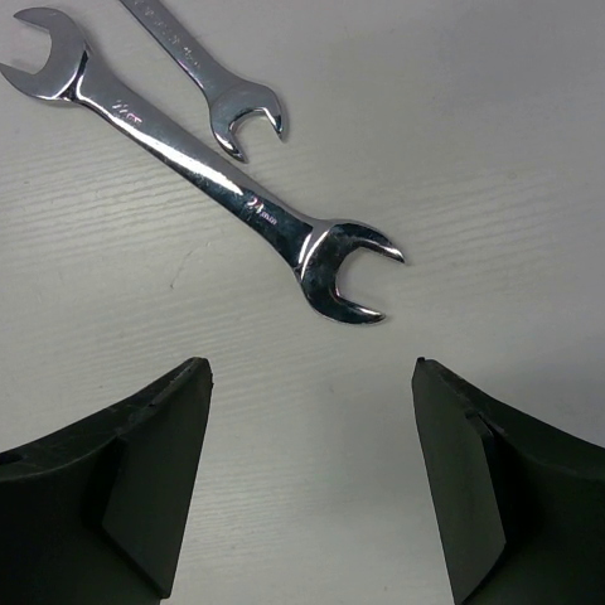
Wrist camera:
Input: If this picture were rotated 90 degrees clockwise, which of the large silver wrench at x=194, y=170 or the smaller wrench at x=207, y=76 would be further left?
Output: the large silver wrench
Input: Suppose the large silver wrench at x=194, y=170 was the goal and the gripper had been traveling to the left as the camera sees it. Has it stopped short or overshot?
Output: stopped short
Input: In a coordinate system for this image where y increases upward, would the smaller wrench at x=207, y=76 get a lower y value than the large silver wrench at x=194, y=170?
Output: no
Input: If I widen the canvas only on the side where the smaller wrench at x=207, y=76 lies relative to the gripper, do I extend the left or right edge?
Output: left
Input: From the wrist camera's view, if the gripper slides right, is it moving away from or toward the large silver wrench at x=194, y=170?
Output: away from
